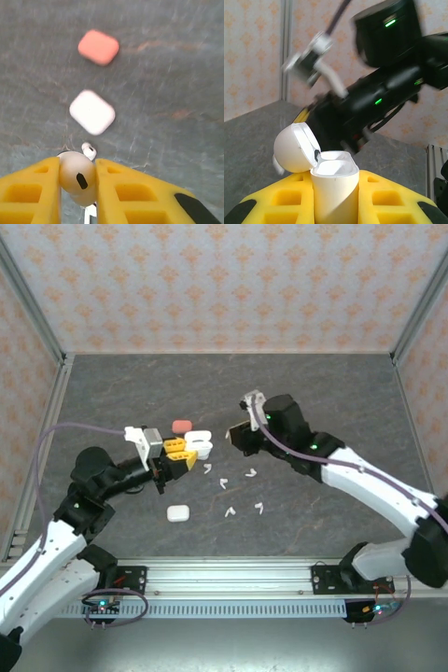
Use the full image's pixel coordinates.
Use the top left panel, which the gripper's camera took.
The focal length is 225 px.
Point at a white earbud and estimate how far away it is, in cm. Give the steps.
Location: (76, 178)
Edges: (76, 152), (78, 204)
Size in the image = √((78 - 76)² + (204 - 152)²) = 52 px
Actual size ≈ 2.1 cm
Distance = focal length × actual size / size in the image = 225 × 2.1 / 52 = 9.1 cm
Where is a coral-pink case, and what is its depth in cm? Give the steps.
Location: (98, 47)
Edges: (91, 60), (105, 33)
Size in the image = √((105 - 91)² + (60 - 33)²) = 30 px
Actual size ≈ 4.7 cm
Distance = focal length × actual size / size in the image = 225 × 4.7 / 30 = 35.2 cm
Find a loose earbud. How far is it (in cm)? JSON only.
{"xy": [88, 149], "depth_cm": 27.6}
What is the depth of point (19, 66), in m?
0.388
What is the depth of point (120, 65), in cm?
32.9
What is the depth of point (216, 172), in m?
0.237
